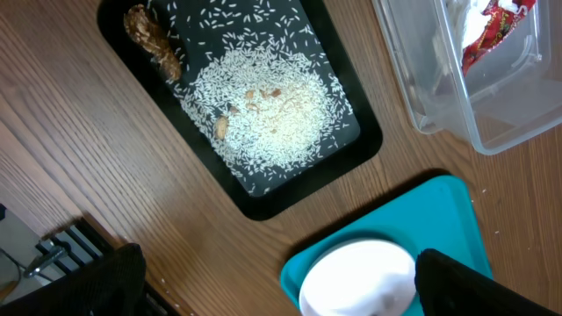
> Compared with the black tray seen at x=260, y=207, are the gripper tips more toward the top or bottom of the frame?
bottom
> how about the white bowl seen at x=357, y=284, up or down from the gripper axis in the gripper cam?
down
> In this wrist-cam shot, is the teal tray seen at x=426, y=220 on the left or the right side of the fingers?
right
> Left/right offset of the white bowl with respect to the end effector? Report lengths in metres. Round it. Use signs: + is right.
0.12
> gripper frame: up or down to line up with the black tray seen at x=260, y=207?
down
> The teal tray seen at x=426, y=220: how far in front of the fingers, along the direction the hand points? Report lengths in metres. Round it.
0.28
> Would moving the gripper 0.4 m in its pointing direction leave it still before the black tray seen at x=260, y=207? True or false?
false
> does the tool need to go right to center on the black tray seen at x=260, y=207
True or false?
false
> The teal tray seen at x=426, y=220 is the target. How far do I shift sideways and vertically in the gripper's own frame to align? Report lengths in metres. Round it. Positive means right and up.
(0.22, -0.20)
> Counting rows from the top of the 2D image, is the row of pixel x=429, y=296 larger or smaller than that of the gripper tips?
larger
